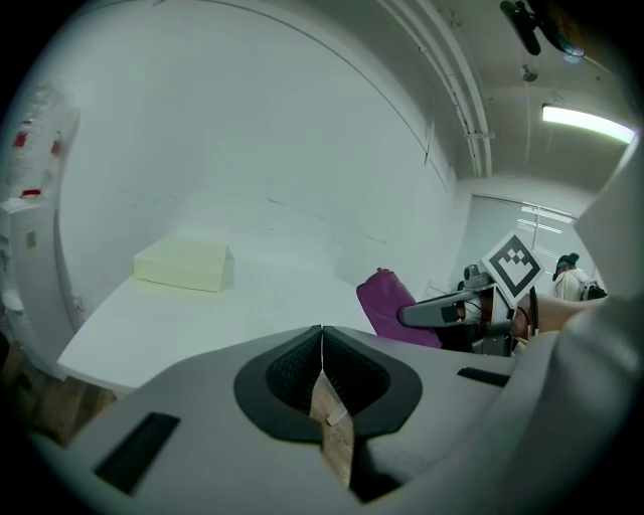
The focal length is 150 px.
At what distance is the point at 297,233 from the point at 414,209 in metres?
1.31

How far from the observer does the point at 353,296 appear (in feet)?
2.37

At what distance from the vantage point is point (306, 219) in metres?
0.82

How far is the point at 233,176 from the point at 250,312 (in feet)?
1.89

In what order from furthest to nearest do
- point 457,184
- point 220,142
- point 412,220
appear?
point 457,184
point 412,220
point 220,142

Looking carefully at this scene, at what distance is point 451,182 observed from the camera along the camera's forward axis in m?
2.02

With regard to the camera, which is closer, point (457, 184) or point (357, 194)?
point (357, 194)

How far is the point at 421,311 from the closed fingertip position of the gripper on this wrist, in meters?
0.13

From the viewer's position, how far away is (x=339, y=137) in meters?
0.78

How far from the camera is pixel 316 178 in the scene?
78.2 centimetres

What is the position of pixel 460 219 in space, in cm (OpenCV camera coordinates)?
(252.7, -67.1, 221.3)

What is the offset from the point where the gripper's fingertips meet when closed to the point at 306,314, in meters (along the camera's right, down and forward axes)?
(-0.059, 0.121, 0.324)

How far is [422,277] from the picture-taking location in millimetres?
2061

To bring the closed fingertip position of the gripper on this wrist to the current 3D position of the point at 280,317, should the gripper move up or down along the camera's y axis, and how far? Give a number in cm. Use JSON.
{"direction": "down", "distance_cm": 10.9}

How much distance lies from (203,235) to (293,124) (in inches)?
27.37

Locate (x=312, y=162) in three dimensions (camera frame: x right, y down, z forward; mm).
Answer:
(-60, -505, 741)

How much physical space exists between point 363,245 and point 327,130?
814mm

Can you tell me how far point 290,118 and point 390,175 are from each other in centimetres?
88.0

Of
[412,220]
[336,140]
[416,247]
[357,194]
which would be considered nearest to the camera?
[336,140]

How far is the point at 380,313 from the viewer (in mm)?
198

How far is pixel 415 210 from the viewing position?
4.748 feet

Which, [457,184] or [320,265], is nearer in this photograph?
[320,265]

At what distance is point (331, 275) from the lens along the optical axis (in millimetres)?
1004

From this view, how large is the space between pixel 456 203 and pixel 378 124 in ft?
8.25

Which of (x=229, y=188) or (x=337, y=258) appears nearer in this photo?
(x=229, y=188)

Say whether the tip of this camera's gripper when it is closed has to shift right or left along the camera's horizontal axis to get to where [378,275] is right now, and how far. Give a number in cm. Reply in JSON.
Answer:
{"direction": "right", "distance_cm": 7.3}

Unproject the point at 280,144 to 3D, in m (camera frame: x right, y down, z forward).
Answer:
(-0.211, -0.545, 0.628)
